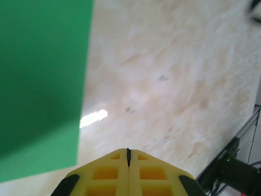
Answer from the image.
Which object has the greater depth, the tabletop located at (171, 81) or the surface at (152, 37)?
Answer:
The tabletop located at (171, 81).
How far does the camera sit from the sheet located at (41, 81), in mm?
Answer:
About 97 mm.
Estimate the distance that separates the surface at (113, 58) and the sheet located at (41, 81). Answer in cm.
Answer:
About 5.5 cm.
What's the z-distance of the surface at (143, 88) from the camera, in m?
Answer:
About 0.156 m.
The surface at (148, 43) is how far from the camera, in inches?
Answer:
About 5.8 in.
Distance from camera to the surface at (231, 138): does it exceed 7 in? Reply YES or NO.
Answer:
YES.
